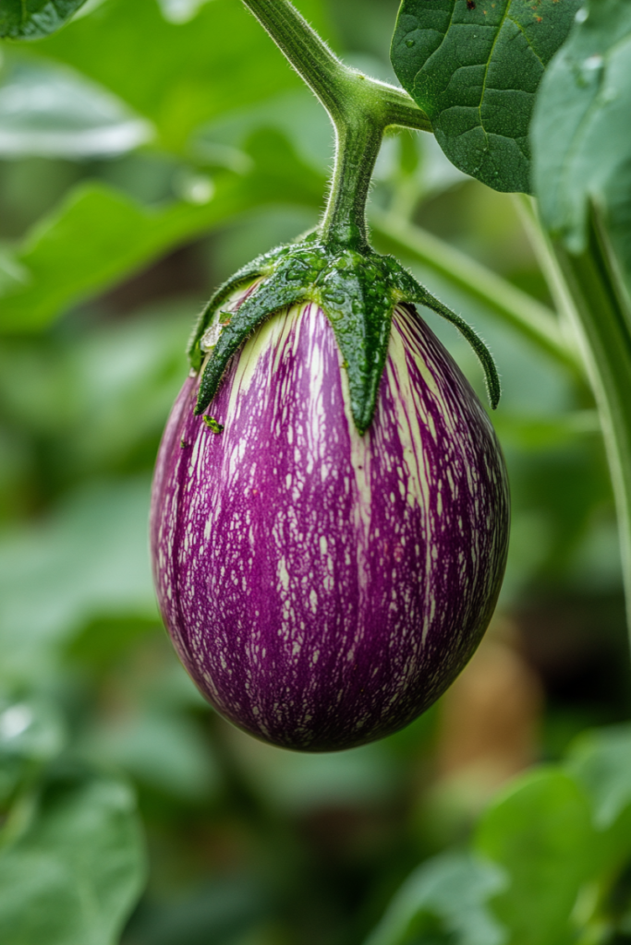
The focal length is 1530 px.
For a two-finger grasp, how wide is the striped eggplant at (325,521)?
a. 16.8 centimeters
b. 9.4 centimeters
b.
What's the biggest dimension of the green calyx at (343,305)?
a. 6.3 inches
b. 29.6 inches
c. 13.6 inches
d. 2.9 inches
d.
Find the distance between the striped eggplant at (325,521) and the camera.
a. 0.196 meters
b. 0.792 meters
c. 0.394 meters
c.
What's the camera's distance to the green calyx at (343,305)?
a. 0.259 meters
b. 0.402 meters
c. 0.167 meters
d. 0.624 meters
b.
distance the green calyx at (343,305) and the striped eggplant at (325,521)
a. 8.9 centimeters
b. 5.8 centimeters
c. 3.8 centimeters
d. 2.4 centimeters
b.
